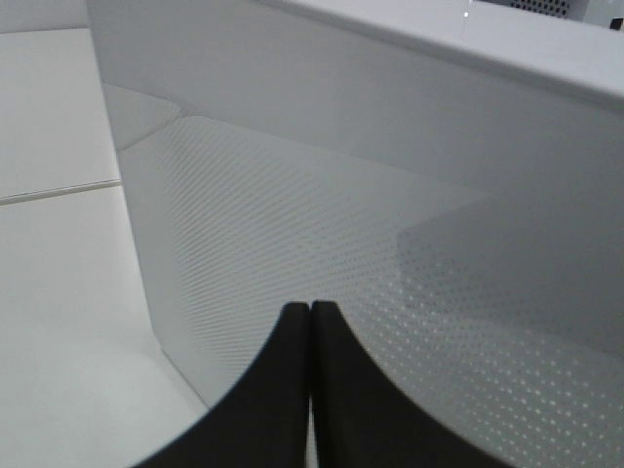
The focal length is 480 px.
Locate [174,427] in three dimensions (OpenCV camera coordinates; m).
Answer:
(-0.080, 0.126, 0.284)

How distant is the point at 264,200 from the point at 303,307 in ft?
0.165

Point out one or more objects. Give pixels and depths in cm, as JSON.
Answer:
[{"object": "perforated microwave door", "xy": [323, 264], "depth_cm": 14.6}]

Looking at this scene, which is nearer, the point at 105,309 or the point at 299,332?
the point at 299,332

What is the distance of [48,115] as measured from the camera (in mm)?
633

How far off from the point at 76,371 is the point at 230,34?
27.1 centimetres

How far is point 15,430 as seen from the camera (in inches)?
11.14

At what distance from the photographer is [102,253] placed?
0.411 meters

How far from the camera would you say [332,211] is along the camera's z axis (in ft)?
0.435

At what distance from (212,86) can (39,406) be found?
0.833ft

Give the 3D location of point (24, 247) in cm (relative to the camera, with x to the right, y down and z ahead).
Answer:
(-24.6, 3.0, 41.8)

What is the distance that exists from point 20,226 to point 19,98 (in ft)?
1.061

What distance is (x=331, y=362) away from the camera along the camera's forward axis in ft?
0.288

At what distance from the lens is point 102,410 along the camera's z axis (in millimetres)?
293

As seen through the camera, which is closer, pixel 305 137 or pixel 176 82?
pixel 305 137

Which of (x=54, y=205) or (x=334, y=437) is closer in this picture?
(x=334, y=437)

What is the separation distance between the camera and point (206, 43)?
14.3cm

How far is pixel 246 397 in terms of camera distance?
7.7cm
